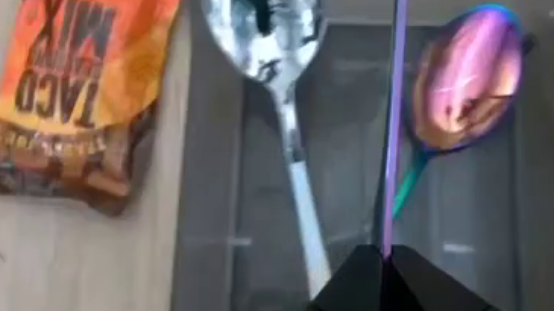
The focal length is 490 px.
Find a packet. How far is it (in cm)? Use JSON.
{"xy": [66, 134], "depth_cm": 20.2}
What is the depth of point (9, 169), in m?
0.205
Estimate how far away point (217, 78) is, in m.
0.222
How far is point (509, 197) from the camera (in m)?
0.211
